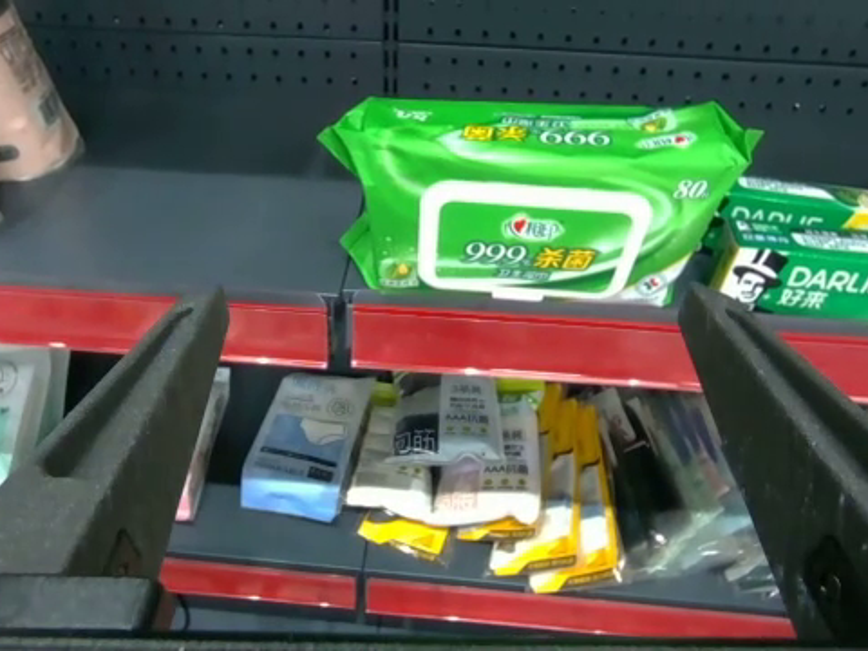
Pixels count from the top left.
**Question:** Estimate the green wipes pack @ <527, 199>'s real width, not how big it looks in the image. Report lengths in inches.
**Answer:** Roughly 4.2 inches.

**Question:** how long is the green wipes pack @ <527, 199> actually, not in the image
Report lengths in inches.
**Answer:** About 7.0 inches.

